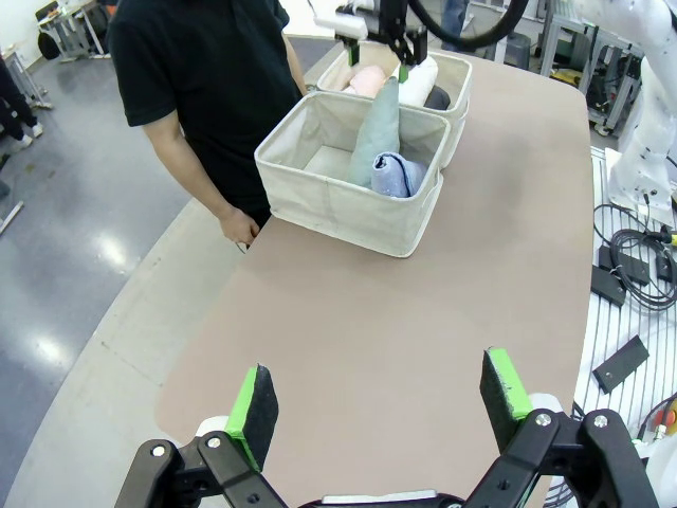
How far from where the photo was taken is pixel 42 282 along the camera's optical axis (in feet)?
5.846

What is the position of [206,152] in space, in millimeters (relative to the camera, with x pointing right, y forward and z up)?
(-289, 797, 232)

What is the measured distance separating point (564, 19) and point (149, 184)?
2.578 metres

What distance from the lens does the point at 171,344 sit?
1518 millimetres

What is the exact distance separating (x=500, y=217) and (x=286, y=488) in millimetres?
577

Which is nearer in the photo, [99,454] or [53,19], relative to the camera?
[99,454]

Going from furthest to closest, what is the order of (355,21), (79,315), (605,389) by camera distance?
(79,315) → (605,389) → (355,21)

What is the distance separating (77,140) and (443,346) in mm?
3187

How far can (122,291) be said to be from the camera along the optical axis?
5.531 ft

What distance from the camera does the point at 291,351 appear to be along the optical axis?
1.838 feet

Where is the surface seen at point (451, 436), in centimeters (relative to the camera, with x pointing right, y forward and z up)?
(15.7, 47.3, -24.6)

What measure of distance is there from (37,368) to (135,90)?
1.719 metres

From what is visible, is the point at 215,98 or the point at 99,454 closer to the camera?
the point at 215,98

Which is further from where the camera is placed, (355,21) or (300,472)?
(300,472)

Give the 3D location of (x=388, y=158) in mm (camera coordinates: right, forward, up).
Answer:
(69, 498, 133)

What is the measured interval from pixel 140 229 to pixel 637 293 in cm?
214.9

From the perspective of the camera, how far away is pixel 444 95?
776mm

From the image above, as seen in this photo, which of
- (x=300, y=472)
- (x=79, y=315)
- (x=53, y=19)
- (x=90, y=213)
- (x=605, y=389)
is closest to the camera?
(x=300, y=472)

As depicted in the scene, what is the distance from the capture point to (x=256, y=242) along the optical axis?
675 millimetres

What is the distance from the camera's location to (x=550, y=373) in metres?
0.504

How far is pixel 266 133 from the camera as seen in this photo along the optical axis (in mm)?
809

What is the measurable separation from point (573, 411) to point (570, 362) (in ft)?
0.532

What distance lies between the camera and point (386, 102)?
58.0 centimetres
